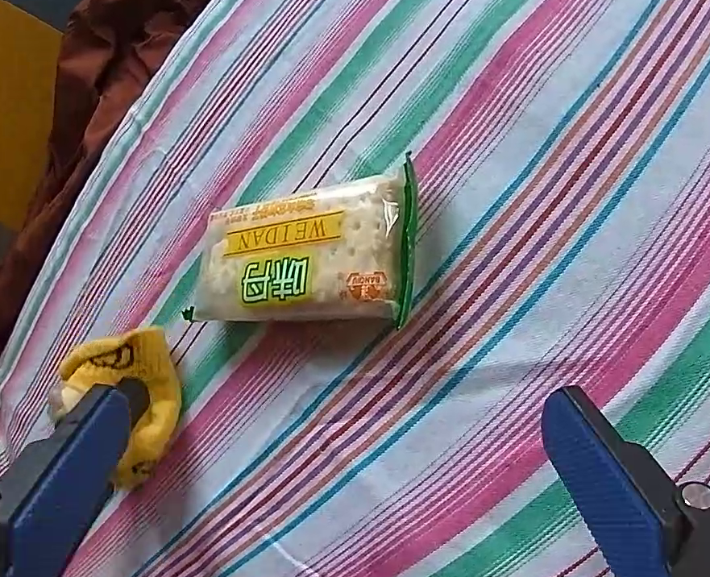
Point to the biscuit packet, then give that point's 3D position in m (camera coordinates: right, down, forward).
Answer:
(309,263), at (-0.016, -0.008, 0.172)

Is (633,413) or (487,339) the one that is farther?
(487,339)

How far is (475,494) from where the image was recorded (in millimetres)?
142

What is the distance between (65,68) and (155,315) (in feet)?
1.09

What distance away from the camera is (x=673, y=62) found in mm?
128

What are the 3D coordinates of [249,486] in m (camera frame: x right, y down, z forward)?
(-0.043, 0.083, 0.192)

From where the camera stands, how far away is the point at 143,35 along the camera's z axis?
1.347 ft

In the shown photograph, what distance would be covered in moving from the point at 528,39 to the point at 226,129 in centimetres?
15.8

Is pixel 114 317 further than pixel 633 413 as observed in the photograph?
Yes

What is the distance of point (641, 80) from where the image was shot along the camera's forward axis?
13.5 cm

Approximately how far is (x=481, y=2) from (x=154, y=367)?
0.700 ft

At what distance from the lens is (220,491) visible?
200mm

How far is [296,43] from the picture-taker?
0.23 metres

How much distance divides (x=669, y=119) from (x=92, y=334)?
0.32 m

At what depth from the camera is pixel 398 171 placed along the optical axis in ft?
0.55

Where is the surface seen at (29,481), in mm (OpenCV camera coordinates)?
(-58, 36, 71)

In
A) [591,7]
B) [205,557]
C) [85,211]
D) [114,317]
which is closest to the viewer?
[591,7]

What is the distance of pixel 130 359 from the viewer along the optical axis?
206mm
